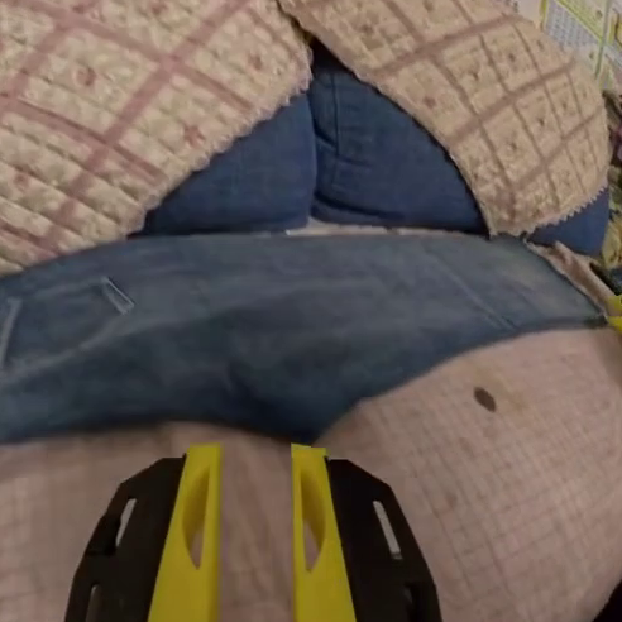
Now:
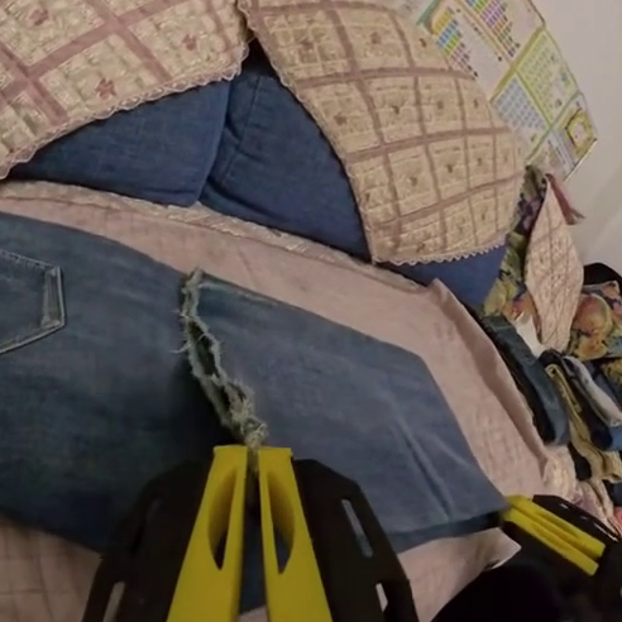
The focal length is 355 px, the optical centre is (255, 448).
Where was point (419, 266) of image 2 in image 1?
[537, 232]
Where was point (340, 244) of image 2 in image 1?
[459, 227]
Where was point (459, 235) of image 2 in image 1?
[567, 190]
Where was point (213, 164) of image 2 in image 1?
[317, 179]
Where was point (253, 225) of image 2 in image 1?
[369, 228]
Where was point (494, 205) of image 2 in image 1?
[589, 147]
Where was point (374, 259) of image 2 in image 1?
[492, 234]
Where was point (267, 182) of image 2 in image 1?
[376, 185]
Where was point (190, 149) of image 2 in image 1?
[293, 171]
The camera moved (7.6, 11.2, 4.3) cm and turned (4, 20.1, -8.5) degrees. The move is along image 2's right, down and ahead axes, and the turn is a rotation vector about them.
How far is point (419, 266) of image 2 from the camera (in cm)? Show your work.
In image 1: (537, 232)
Lens distortion: too large to triangulate
Depth ~ 97.1 cm
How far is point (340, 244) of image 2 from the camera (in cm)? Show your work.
In image 1: (459, 227)
Lens distortion: too large to triangulate
Depth ~ 86.6 cm
